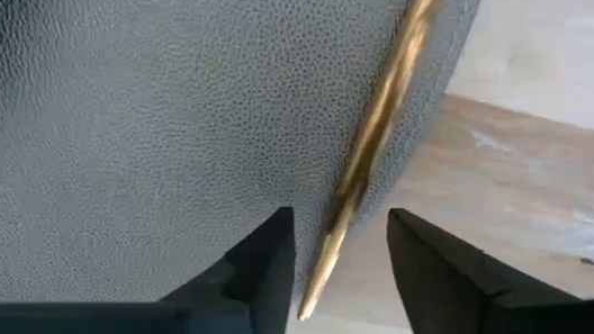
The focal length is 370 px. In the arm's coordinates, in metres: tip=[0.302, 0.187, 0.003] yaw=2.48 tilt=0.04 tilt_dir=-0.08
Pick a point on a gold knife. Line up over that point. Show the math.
Gold knife: pixel (386, 117)
Going straight down, the gripper lands at: (343, 200)
Gap right in the picture ≈ 0.011 m
Gap up in the picture ≈ 0.029 m
Picture right, in the arm's axes = (cos(yaw), sin(yaw)) = (cos(2.48), sin(2.48)) = (-0.789, 0.614)
Picture up, in the arm's axes = (-sin(yaw), cos(yaw)) = (-0.614, -0.789)
Move = gap right × picture right + gap up × picture up = 0.011 × (-0.789, 0.614) + 0.029 × (-0.614, -0.789) = (-0.026, -0.016) m
Target = tip + move = (0.302, 0.187) + (-0.026, -0.016) = (0.276, 0.171) m
Distance to move = √((-0.026)² + (-0.016)²) = 0.031 m
Already lined up (within 0.02 m)? 0.031 ≥ 0.02, so no
